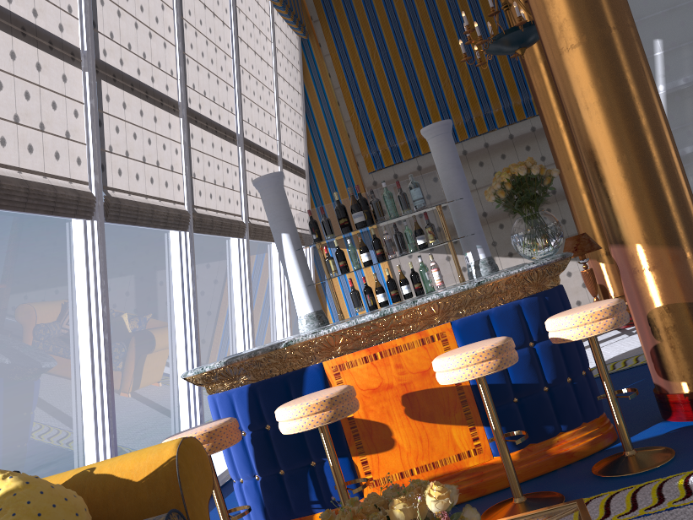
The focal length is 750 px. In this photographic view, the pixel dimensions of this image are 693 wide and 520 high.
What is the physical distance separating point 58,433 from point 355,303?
69.9ft

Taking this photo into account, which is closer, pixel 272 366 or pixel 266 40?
pixel 272 366

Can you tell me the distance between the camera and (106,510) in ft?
8.96

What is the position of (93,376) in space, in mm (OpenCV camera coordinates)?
(-1615, 741, 4783)

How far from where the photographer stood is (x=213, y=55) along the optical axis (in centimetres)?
720

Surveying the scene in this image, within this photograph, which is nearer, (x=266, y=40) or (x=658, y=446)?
(x=658, y=446)

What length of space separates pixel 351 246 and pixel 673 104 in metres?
6.52

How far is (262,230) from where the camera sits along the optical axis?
8247mm

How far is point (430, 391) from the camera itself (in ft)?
12.7

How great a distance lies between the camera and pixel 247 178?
8018mm

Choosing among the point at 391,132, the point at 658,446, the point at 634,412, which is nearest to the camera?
the point at 658,446

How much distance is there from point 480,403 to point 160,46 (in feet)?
12.8

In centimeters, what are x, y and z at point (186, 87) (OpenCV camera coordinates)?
(-138, -149, 650)

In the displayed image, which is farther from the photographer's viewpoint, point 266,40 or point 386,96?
point 386,96

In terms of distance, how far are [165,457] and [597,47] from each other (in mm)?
2990

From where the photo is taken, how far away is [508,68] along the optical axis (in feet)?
33.2

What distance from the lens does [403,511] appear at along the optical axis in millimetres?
1647

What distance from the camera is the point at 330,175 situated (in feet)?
35.1

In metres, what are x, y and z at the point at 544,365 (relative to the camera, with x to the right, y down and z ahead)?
(1.05, 0.56, 3.94)

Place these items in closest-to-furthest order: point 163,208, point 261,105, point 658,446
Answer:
point 658,446 → point 163,208 → point 261,105

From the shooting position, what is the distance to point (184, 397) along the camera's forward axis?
6.25 metres

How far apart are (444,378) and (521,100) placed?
750cm

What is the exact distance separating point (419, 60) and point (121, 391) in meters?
18.7
